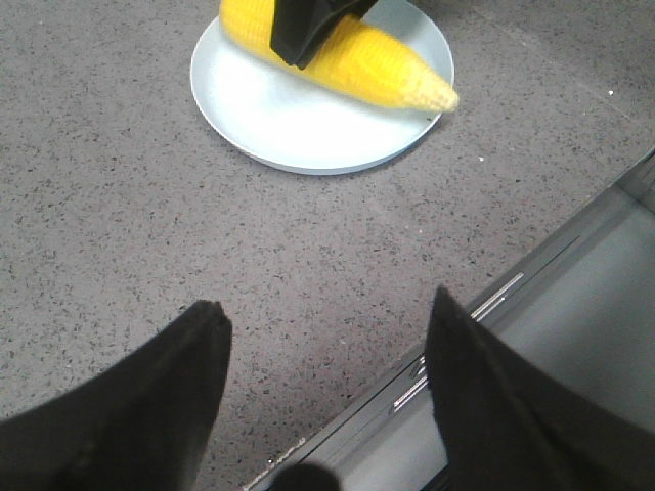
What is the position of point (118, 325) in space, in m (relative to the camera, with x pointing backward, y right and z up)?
(-0.281, -0.117, -0.057)

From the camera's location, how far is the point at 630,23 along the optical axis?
0.41 metres

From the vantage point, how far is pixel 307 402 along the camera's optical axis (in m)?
0.26

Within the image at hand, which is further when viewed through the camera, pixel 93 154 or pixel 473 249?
pixel 93 154

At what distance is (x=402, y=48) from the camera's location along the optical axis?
1.056 ft

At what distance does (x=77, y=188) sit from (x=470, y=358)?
0.988ft

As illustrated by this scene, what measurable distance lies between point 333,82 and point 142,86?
14.7 centimetres

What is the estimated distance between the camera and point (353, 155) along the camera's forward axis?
1.095 feet

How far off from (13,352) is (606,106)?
40.8cm

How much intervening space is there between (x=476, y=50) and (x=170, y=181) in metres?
0.25

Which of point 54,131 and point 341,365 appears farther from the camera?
point 54,131

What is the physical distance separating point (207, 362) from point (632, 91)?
383 millimetres

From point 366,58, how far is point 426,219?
10.7 cm

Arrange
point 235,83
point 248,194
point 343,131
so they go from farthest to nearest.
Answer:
1. point 235,83
2. point 343,131
3. point 248,194

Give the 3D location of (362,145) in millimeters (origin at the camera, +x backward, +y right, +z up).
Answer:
(-339, 23, 52)

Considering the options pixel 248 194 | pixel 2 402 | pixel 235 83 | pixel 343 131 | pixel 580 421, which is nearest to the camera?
pixel 580 421

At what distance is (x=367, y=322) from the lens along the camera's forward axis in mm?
282

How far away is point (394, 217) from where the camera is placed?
0.32 metres

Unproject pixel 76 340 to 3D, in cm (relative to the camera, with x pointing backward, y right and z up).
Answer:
(-27.7, -13.8, -6.4)

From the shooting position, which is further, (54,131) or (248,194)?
(54,131)

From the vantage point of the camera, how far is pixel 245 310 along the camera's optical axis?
0.935 ft

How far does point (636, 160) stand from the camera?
0.34 m

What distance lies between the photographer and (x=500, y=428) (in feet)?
0.27
